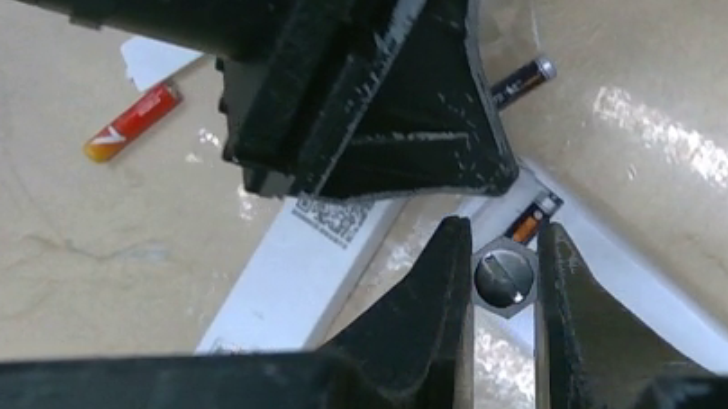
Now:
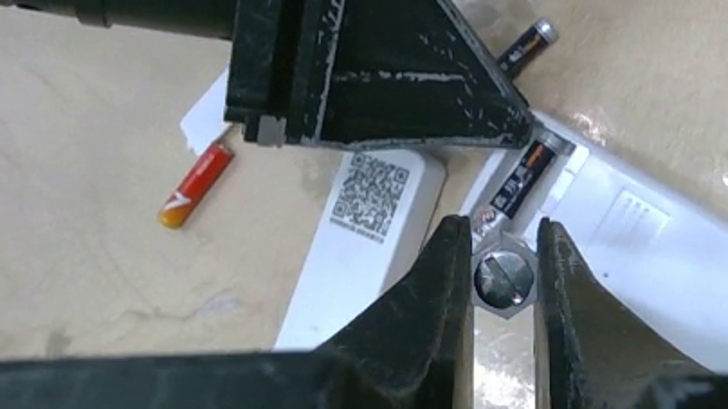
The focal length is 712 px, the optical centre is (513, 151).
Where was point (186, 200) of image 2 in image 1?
[120, 138]
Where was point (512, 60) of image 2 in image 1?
[509, 92]
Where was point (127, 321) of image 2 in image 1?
[30, 246]
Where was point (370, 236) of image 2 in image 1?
[333, 239]
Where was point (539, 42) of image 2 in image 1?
[538, 79]
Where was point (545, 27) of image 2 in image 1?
[546, 65]
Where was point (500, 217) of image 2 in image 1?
hidden
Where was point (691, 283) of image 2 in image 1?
hidden
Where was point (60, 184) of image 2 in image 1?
out of view
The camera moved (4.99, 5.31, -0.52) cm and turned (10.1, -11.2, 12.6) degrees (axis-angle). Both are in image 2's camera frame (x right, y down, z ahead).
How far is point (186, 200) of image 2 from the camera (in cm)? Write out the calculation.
Same point in image 1: (120, 138)
Lens distortion: small
Without the rotation = (120, 138) rotated by (-10.1, 11.2, -12.6) degrees = (298, 327)
Parallax in y = 327 − 200 = 127 px
Pixels from centre = 327 − 151 = 176 px
Depth = (focal length × move down − pixels from centre × move ahead) / parallax = (712 × 5.31 − 176 × (-0.52)) / 127 = (3780.72 − (-91.52)) / 127 = 3872.24 / 127 = 30.5 cm
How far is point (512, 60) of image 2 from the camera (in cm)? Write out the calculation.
Same point in image 1: (509, 92)
Lens distortion: small
Without the rotation = (509, 92) rotated by (-10.1, 11.2, -12.6) degrees = (650, 204)
Parallax in y = 204 − 60 = 144 px
Pixels from centre = 204 − 151 = 53 px
Depth = (focal length × move down − pixels from centre × move ahead) / parallax = (712 × 5.31 − 53 × (-0.52)) / 144 = (3780.72 − (-27.56)) / 144 = 3808.28 / 144 = 26.4 cm
